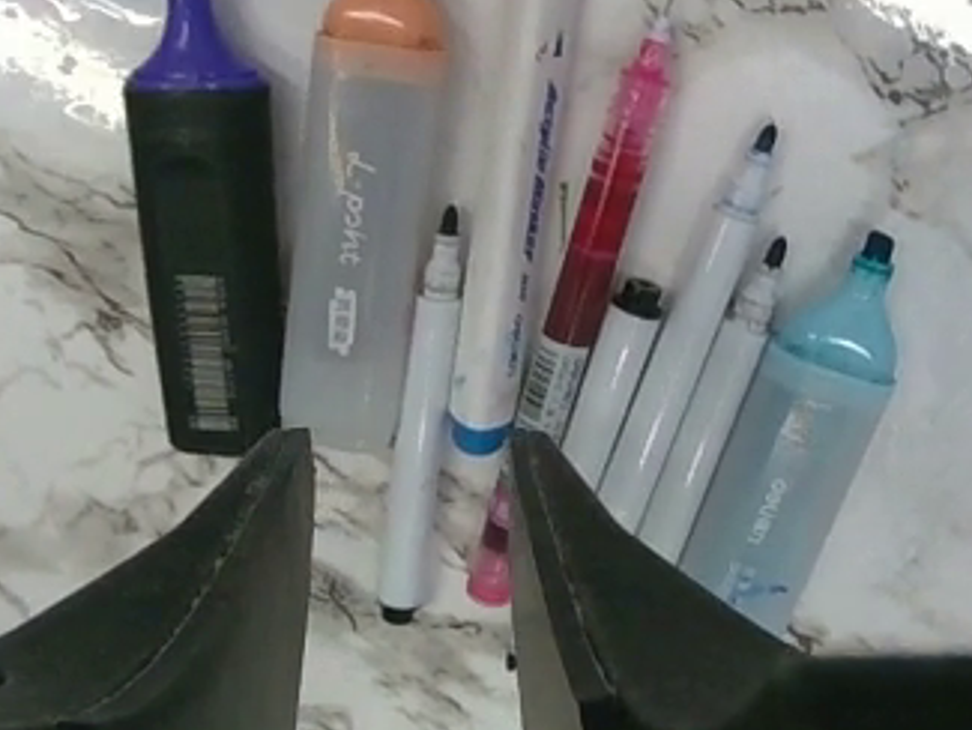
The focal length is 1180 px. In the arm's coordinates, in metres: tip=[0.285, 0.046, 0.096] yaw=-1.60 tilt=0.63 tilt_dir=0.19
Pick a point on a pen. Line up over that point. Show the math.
Pen: pixel (405, 572)
Where the gripper would land: (483, 312)
Gap right in the image ~ -0.017 m
Gap up in the image ~ -0.057 m
Image right, in the arm's axes = (cos(yaw), sin(yaw)) = (cos(-1.60), sin(-1.60)) = (-0.029, -1.000)
Image up, in the arm's axes = (-sin(yaw), cos(yaw)) = (1.000, -0.029)
Move = gap right * image right + gap up * image up = -0.017 * (-0.029, -1.000) + (-0.057) * (1.000, -0.029) = (-0.057, 0.019) m
Goal = tip + move = (0.285, 0.046) + (-0.057, 0.019) = (0.228, 0.065) m
Length of the move = sqrt((-0.057)**2 + 0.019**2) = 0.060 m
Lined up before moving (within 0.02 m)? 0.060 >= 0.02, so no
